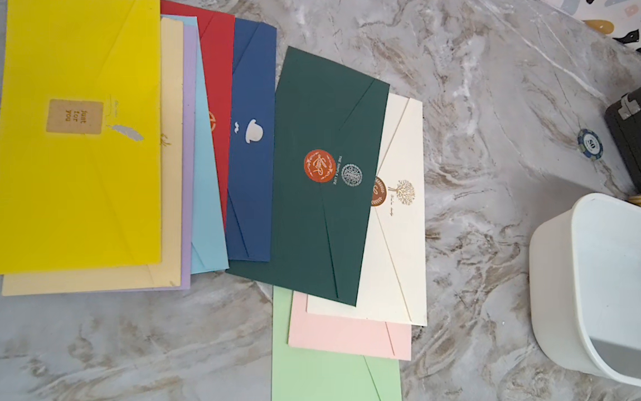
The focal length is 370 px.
| farther item, the spot at pixel 627,273 vs the spot at pixel 181,138 | the spot at pixel 627,273 |
| farther item, the spot at pixel 222,397 vs the spot at pixel 296,109 | the spot at pixel 296,109 |
| farther item, the spot at pixel 283,395 vs the spot at pixel 472,144 | the spot at pixel 472,144 |
| the spot at pixel 472,144 to the spot at pixel 38,344 dist | 422 millimetres |
| sensor-to-spot at pixel 38,344 distance | 244 millimetres |
| 3D dist the spot at pixel 296,109 to the spot at pixel 222,397 | 238 millimetres |
| distance from the spot at pixel 283,395 to the spot at pixel 181,138 | 205 millimetres |
